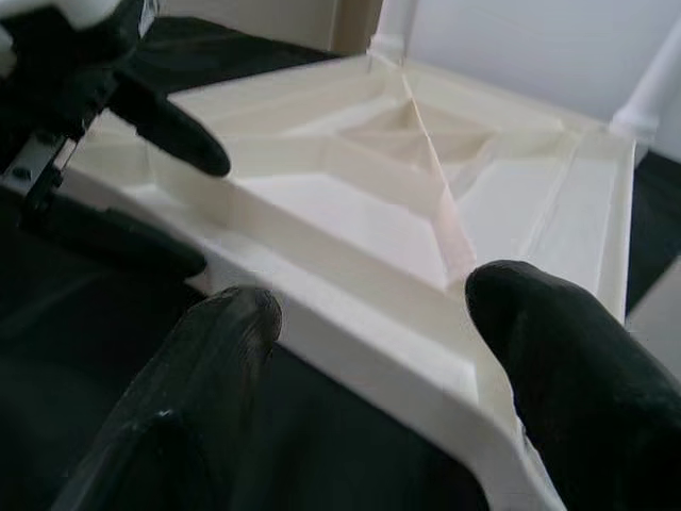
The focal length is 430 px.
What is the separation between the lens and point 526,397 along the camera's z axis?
7.7cm

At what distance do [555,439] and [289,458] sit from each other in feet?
0.375

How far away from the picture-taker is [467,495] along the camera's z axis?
0.159 meters

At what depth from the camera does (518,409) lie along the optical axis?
0.083m

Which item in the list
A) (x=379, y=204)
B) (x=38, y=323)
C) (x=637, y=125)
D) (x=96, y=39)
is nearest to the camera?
(x=96, y=39)

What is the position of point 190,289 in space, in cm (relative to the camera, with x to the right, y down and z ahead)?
(-7.3, 1.9, 21.0)

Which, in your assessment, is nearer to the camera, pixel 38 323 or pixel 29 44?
pixel 29 44

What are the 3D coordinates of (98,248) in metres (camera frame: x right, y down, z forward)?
(-0.095, -0.001, 0.169)

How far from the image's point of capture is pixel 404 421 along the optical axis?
0.173 m

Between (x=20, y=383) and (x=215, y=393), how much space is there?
0.142 meters

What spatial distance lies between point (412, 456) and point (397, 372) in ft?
0.112

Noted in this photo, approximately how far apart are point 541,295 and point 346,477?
0.378 ft

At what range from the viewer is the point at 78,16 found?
11.7 cm

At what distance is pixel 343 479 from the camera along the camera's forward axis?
0.156 m

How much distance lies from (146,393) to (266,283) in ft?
0.424

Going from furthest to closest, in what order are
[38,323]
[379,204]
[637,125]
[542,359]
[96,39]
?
[637,125] > [379,204] > [38,323] > [96,39] > [542,359]

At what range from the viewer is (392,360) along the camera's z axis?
16.6 centimetres

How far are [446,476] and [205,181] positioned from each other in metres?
0.180

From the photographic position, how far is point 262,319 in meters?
0.086

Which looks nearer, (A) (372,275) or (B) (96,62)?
(B) (96,62)

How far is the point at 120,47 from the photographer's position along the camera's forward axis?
5.00 inches

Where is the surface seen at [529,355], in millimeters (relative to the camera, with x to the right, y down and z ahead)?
(33, 19, 76)

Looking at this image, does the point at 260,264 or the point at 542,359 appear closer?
the point at 542,359
